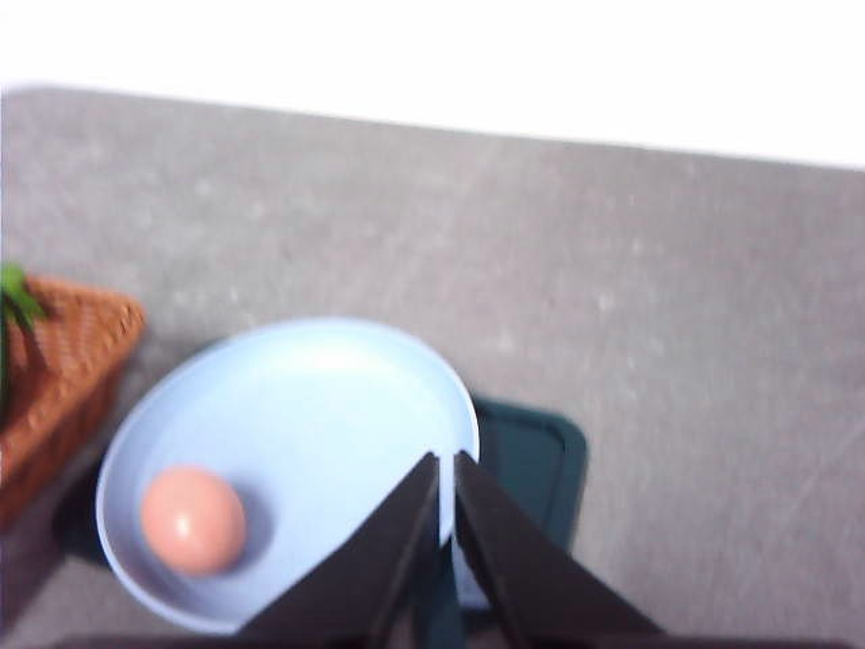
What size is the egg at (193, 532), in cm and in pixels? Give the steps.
True size ≈ 5.1 cm
Edges: (193, 467), (193, 575)
Size in pixels = 575 - 467 = 108 px
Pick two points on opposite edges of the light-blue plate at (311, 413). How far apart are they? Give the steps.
True size ≈ 19.7 cm
Edges: (101, 542), (462, 386)
Size in pixels = sqrt((462 - 101)^2 + (542 - 386)^2) = 393 px
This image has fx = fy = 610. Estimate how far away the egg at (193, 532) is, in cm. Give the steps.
Distance = focal length * true size / size in pixels = 610 * 5.1 / 108 = 28.8 cm
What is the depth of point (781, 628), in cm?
28.4
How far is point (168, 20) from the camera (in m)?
0.76
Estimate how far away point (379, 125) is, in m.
0.73
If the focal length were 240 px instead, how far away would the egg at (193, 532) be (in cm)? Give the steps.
Distance = focal length * true size / size in pixels = 240 * 5.1 / 108 = 11.3 cm
